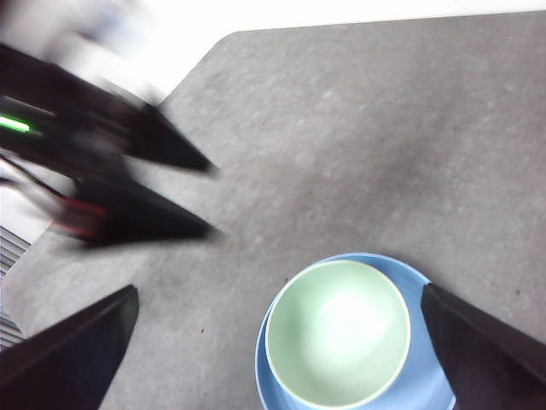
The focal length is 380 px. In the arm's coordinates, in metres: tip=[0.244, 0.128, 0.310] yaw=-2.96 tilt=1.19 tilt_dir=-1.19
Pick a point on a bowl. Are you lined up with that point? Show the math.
Bowl: at (338, 332)
Where the gripper would land if lowered vertically: below the image
Error right in the image ≈ -0.061 m
Error up in the image ≈ 0.117 m
Image right, in the arm's axes = (cos(yaw), sin(yaw)) = (cos(-2.96), sin(-2.96)) = (-0.984, -0.181)
Image up, in the arm's axes = (-sin(yaw), cos(yaw)) = (0.181, -0.984)
Move = error right · image right + error up · image up = -0.061 · (-0.984, -0.181) + 0.117 · (0.181, -0.984) = (0.081, -0.104) m
New position = tip + move = (0.244, 0.128) + (0.081, -0.104) = (0.325, 0.024) m
Length of the move = √(0.081² + (-0.104)²) = 0.132 m
Lined up (within 0.02 m)? 0.132 ≥ 0.02, so no
